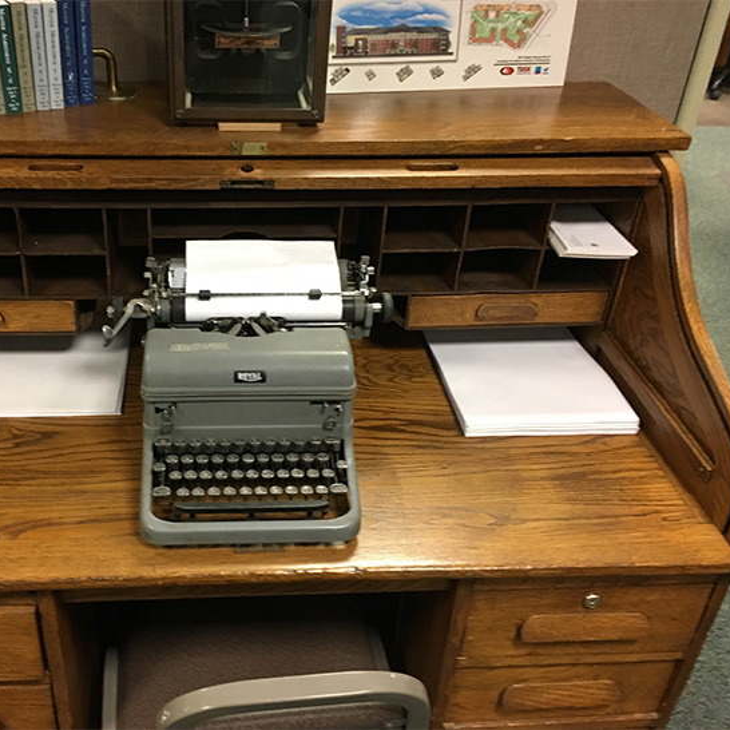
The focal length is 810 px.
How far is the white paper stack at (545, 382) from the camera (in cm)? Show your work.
Edges: (425, 333), (638, 430)
Real span ≈ 42.9 cm
Apparent span = √((638 − 425)² + (430 − 333)²) = 234 px
Distance = focal length × real span ÷ apparent span = 810 × 42.9 ÷ 234 = 148.5 cm
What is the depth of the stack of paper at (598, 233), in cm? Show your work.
Edges: (549, 244), (636, 248)
Real span ≈ 15.2 cm
Apparent span = √((636 − 549)² + (248 − 244)²) = 87 px
Distance = focal length × real span ÷ apparent span = 810 × 15.2 ÷ 87 = 141.5 cm
